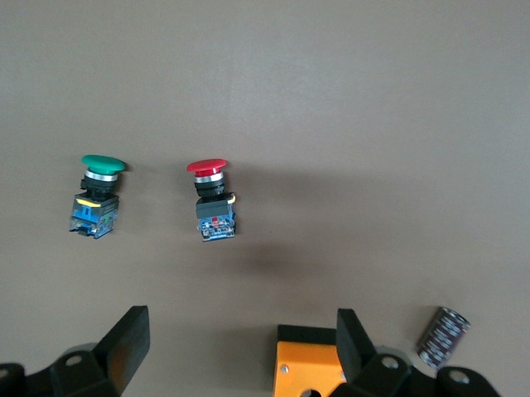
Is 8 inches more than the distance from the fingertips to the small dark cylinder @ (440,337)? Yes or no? no
